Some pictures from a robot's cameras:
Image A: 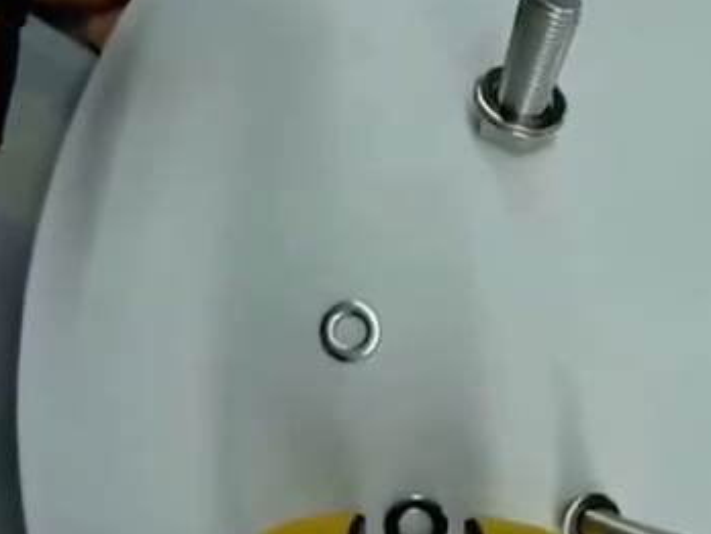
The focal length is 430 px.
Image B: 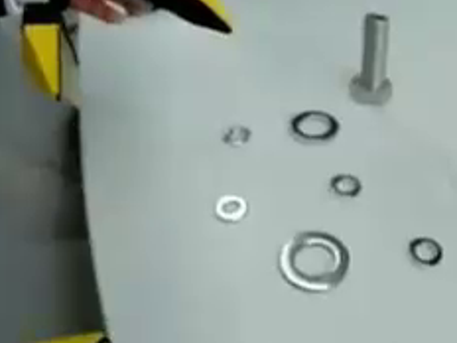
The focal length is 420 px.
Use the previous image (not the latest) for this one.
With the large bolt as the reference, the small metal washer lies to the left in the picture.
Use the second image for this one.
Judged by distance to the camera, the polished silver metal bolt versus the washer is farther.
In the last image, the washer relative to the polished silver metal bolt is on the left.
